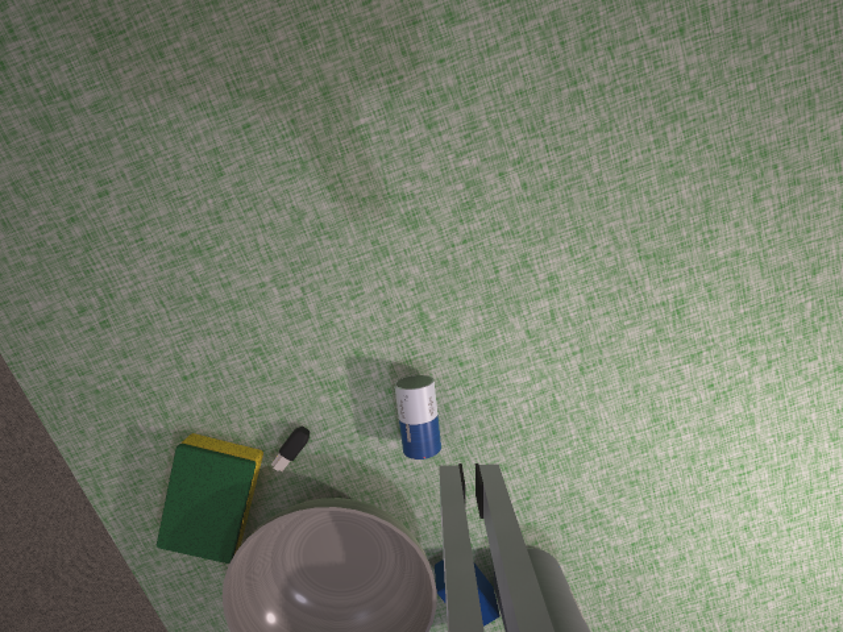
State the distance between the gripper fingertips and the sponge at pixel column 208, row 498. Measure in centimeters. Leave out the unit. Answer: 27.7
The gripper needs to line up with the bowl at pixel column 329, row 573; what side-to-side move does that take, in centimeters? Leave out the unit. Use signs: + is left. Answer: 10.6
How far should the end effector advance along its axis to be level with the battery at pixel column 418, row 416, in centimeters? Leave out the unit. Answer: 15.2
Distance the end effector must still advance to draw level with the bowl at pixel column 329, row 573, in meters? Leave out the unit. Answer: 0.178
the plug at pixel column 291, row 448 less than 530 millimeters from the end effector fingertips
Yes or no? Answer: yes
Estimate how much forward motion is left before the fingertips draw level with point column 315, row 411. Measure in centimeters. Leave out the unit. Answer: 18.1
